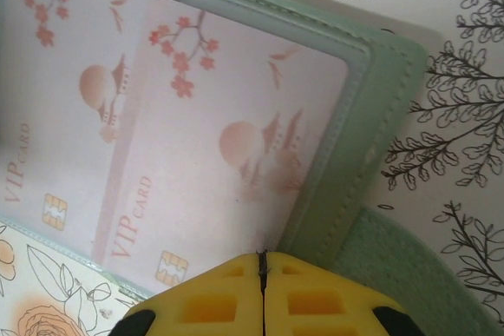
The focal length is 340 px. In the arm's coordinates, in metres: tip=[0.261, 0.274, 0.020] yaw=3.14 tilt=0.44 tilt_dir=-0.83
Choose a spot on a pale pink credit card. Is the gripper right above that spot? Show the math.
Pale pink credit card: pixel (162, 123)
Going straight down, the gripper lands at: (267, 261)
Gap right in the image ≈ -0.030 m
Gap up in the image ≈ 0.040 m
Image right, in the arm's axes = (cos(yaw), sin(yaw)) = (cos(3.14), sin(3.14)) = (-1.000, 0.002)
Image up, in the arm's axes = (-sin(yaw), cos(yaw)) = (-0.002, -1.000)
Move = gap right × image right + gap up × image up = -0.030 × (-1.000, 0.002) + 0.040 × (-0.002, -1.000) = (0.030, -0.040) m
Target = tip + move = (0.261, 0.274) + (0.030, -0.040) = (0.291, 0.234) m
Distance to move = √(0.030² + (-0.040)²) = 0.050 m
Lined up (within 0.02 m)? 0.050 ≥ 0.02, so no
